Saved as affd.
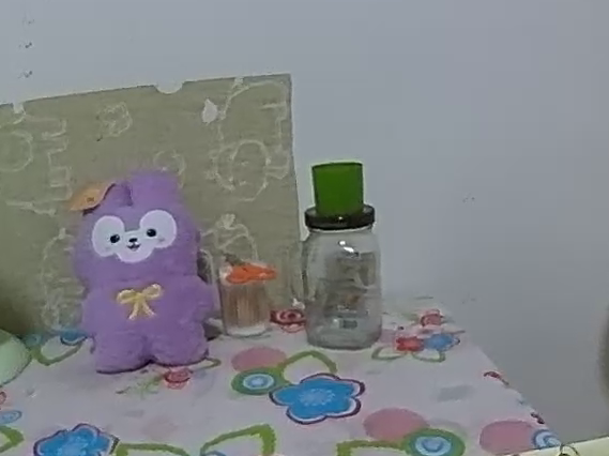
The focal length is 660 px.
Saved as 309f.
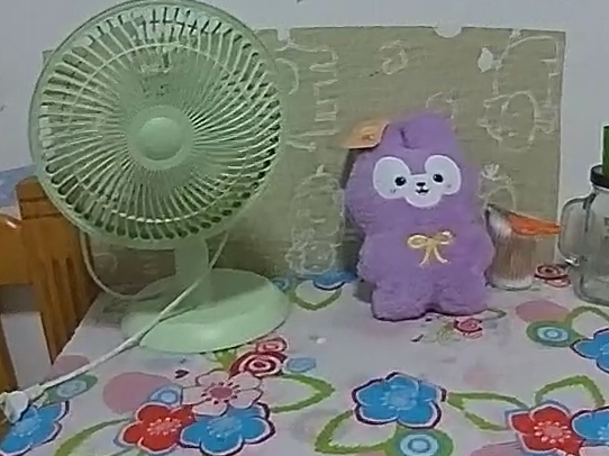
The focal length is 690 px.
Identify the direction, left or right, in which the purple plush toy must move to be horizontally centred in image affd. right
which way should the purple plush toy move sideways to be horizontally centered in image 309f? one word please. left
